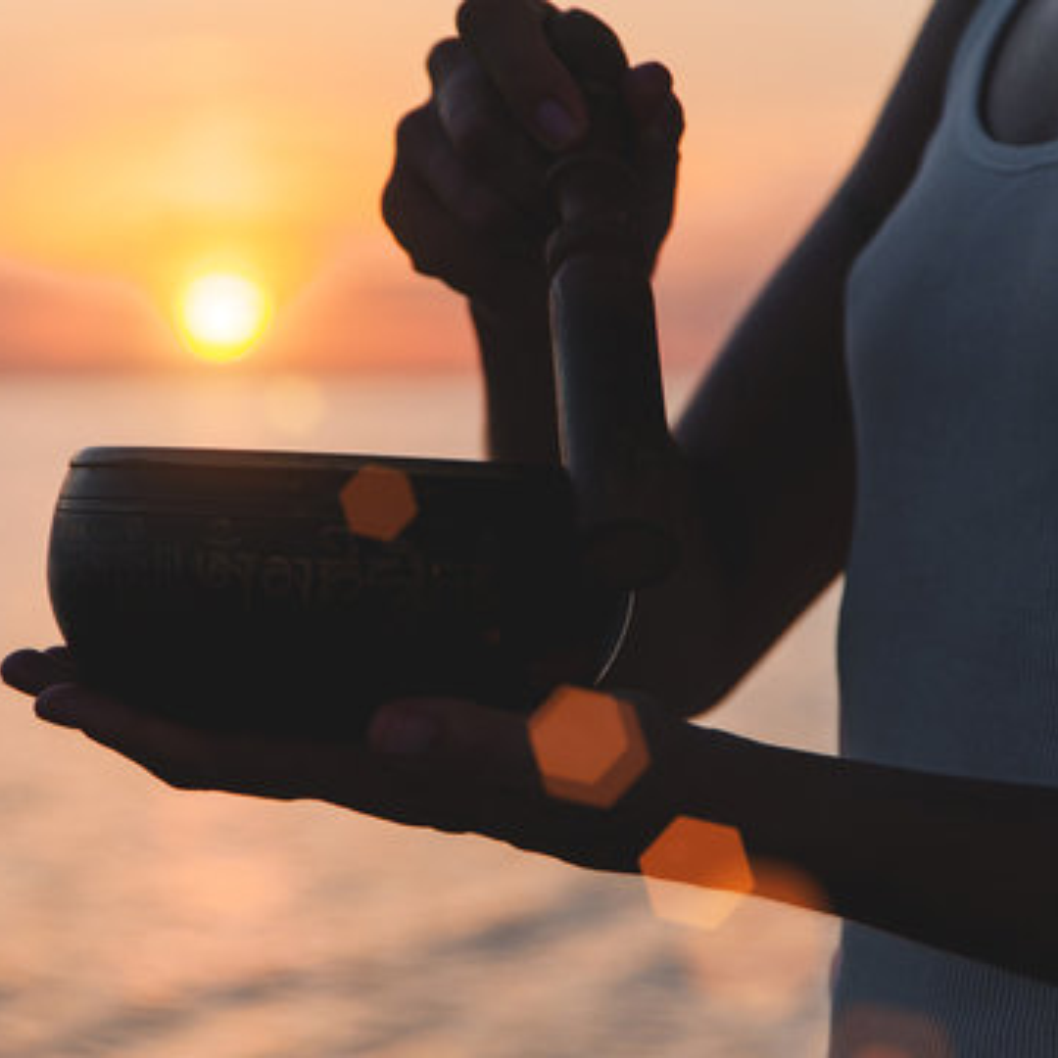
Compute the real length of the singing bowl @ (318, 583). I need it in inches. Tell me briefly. Around 6.0 inches long.
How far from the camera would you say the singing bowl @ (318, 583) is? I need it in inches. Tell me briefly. 25.0 inches.
